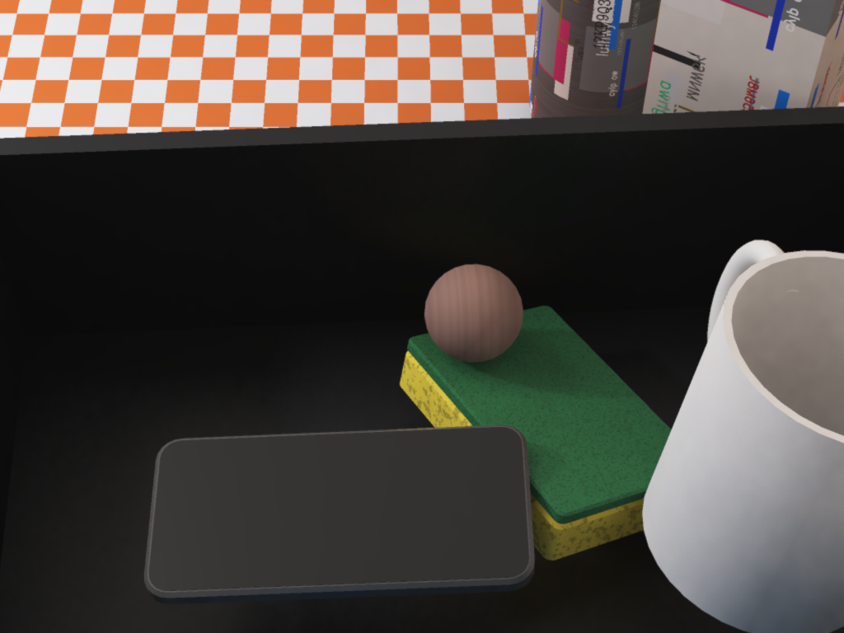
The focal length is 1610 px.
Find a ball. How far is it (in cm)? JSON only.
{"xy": [473, 313], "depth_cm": 63.4}
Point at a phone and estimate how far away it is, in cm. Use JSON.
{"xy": [340, 515], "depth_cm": 59.8}
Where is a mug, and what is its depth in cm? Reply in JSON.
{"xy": [757, 458], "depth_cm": 52.6}
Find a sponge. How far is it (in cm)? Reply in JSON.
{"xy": [559, 423], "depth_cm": 63.9}
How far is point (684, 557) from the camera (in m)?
0.575
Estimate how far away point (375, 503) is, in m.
0.600
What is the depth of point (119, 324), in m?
0.725
